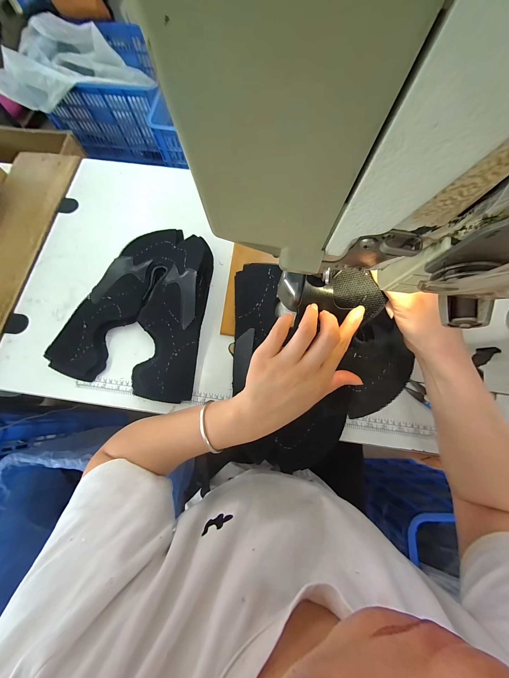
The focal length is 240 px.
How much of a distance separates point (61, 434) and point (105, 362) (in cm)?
63.3

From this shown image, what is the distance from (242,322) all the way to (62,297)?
38.1cm

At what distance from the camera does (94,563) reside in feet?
0.57

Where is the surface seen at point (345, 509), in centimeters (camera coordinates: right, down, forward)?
(11.0, 20.8, 28.9)

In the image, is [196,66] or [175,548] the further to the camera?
[175,548]

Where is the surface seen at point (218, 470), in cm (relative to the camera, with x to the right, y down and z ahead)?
(-7.8, 28.6, 51.5)

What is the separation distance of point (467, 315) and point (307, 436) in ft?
1.02

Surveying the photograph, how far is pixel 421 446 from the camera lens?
0.39 m

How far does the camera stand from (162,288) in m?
0.44

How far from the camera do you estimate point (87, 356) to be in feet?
1.42

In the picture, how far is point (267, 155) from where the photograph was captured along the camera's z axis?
3.79 inches

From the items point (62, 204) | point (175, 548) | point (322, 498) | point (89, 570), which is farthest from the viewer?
point (62, 204)

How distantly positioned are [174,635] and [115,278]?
482mm

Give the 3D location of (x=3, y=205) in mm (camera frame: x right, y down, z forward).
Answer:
(-581, -309, 551)

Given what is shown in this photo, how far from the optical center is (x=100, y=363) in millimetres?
434

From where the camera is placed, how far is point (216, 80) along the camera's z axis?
0.236 ft

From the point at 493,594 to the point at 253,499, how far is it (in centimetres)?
22.7

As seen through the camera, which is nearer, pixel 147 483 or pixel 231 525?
pixel 231 525

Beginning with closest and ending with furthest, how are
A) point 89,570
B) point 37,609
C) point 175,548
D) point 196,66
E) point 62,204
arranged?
point 196,66
point 37,609
point 89,570
point 175,548
point 62,204

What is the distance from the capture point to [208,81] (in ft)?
0.23

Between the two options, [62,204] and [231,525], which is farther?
[62,204]

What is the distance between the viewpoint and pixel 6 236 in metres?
0.52

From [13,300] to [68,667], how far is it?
1.925ft
